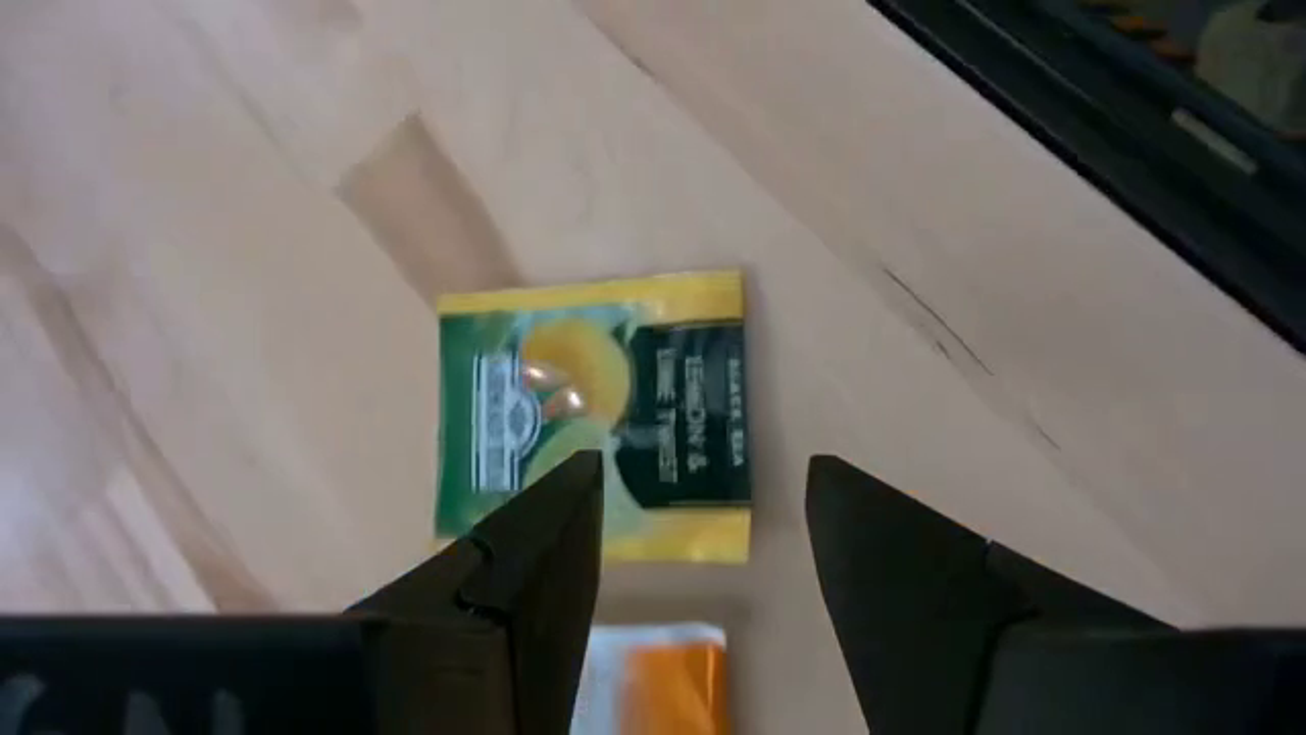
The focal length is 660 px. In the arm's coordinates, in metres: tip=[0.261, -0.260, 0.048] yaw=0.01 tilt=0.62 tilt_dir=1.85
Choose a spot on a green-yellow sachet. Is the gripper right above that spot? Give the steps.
Green-yellow sachet: pixel (596, 415)
Where the gripper would land: (737, 503)
Gap right in the image ≈ -0.033 m
Gap up in the image ≈ 0.020 m
Image right, in the arm's axes = (cos(yaw), sin(yaw)) = (cos(0.01), sin(0.01)) = (1.000, 0.010)
Image up, in the arm's axes = (-sin(yaw), cos(yaw)) = (-0.010, 1.000)
Move = gap right × image right + gap up × image up = -0.033 × (1.000, 0.010) + 0.020 × (-0.010, 1.000) = (-0.033, 0.020) m
Goal = tip + move = (0.261, -0.260) + (-0.033, 0.020) = (0.228, -0.240) m
Length of the move = √((-0.033)² + 0.020²) = 0.039 m
Lined up (within 0.02 m)? 0.039 ≥ 0.02, so no
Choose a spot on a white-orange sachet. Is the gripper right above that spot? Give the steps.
White-orange sachet: pixel (658, 680)
Where the gripper would land: (737, 503)
Gap right in the image ≈ -0.019 m
Gap up in the image ≈ -0.039 m
Image right, in the arm's axes = (cos(yaw), sin(yaw)) = (cos(0.01), sin(0.01)) = (1.000, 0.010)
Image up, in the arm's axes = (-sin(yaw), cos(yaw)) = (-0.010, 1.000)
Move = gap right × image right + gap up × image up = -0.019 × (1.000, 0.010) + (-0.039) × (-0.010, 1.000) = (-0.019, -0.039) m
Goal = tip + move = (0.261, -0.260) + (-0.019, -0.039) = (0.242, -0.299) m
Length of the move = √((-0.019)² + (-0.039)²) = 0.043 m
Lined up (within 0.02 m)? 0.043 ≥ 0.02, so no
